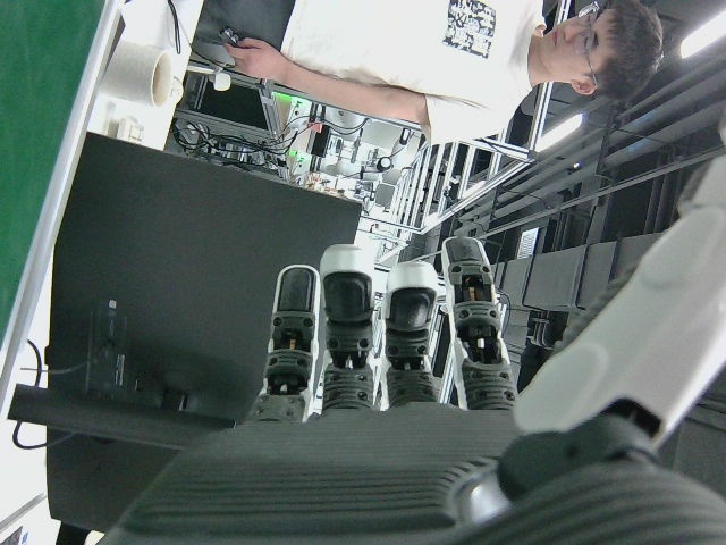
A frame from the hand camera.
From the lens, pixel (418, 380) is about 20 centimeters away.
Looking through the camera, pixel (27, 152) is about 24 centimeters away.
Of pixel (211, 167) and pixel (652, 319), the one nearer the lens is pixel (652, 319).
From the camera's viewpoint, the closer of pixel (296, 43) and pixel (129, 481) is pixel (129, 481).
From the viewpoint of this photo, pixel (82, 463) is 67 centimeters away.
